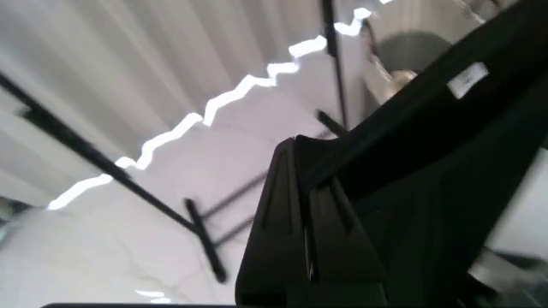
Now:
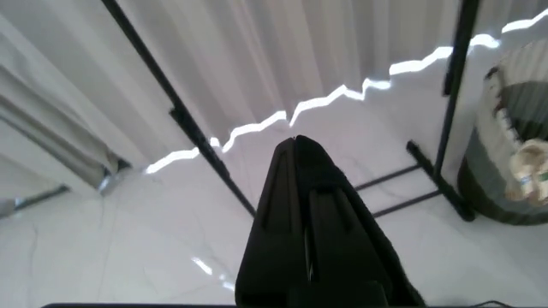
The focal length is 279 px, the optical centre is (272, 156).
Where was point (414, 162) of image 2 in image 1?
[326, 128]
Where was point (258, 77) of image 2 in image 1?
[158, 80]
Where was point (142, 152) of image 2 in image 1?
[41, 189]
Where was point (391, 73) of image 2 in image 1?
[295, 55]
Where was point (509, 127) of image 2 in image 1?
[382, 68]
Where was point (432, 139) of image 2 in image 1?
[339, 107]
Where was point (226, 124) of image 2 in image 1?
[135, 139]
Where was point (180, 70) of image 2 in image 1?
[63, 86]
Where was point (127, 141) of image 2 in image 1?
[17, 181]
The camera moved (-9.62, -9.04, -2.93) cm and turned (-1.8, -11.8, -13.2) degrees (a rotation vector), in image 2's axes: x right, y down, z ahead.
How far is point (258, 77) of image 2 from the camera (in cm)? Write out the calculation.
Same point in image 1: (158, 80)
Lens distortion: small
With the camera's turn undone = (158, 80) rotated by (1.8, 11.8, 13.2) degrees = (239, 58)
Disparity in x = 239 - 258 = -19 px
Pixels from centre = 239 - 272 = -33 px
Depth = (focal length × move right - pixels from centre × move ahead) / disparity = (279 × (-9.62) - (-33) × (-2.93)) / (-19) = (-2683.98 - 96.69) / (-19) = -2780.67 / (-19) = 146.4 cm
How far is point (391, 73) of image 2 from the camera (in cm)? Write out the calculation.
Same point in image 1: (295, 55)
Lens distortion: small
With the camera's turn undone = (295, 55) rotated by (1.8, 11.8, 13.2) degrees = (380, 55)
Disparity in y = 55 - 73 = -18 px
Pixels from centre = 55 - 156 = -101 px
Depth = (focal length × move down - pixels from centre × move ahead) / disparity = (279 × (-9.04) - (-101) × (-2.93)) / (-18) = (-2522.16 - 295.93) / (-18) = -2818.09 / (-18) = 156.6 cm
